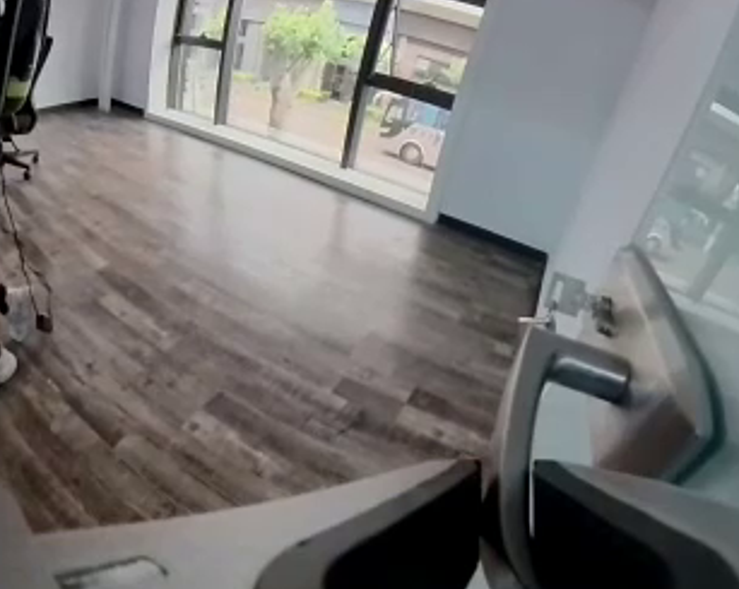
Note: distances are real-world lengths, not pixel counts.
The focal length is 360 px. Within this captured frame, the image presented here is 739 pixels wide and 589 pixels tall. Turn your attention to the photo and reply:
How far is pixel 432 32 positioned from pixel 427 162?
106.4 centimetres

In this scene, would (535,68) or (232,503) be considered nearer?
(232,503)

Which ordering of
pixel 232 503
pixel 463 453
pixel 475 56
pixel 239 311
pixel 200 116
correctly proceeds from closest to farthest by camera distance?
pixel 232 503 → pixel 463 453 → pixel 239 311 → pixel 475 56 → pixel 200 116

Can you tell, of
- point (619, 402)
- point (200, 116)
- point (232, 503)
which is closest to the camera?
point (619, 402)

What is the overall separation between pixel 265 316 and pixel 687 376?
178.4cm

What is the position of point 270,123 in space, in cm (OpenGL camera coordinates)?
(-104.3, 164.0, -357.3)

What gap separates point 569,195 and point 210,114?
3.68 m

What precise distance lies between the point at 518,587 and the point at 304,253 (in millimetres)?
2236

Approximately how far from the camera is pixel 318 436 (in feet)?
4.25

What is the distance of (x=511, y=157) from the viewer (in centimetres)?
234.2

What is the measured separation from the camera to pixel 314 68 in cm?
310.8

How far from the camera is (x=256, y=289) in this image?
6.306 feet

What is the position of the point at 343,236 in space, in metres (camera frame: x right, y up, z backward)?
(-0.181, 0.378, -2.491)

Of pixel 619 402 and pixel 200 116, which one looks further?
pixel 200 116

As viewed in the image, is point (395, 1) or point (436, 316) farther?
point (395, 1)

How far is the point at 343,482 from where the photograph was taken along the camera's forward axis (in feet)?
3.81

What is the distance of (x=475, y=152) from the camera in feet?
8.13

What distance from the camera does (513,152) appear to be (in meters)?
2.32

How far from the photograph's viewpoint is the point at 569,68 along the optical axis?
1873 millimetres

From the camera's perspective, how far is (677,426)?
3.38 inches

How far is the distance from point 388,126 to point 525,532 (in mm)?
3303

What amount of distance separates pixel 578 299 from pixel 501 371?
1586 millimetres

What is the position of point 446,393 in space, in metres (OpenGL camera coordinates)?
(0.306, -0.419, -1.505)
